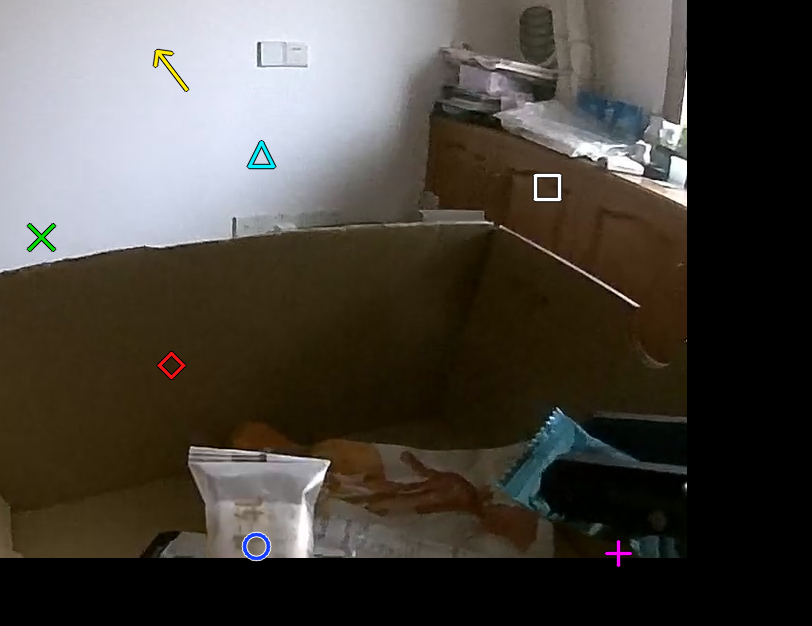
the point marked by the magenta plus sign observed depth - 0.23 metres.
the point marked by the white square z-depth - 1.72 metres.
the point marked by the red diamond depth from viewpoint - 0.26 metres.
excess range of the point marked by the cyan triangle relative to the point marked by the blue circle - 1.84 metres.
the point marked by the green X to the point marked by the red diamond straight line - 1.69 metres.
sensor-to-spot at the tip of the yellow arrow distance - 1.66 metres.
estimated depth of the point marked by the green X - 1.69 metres.
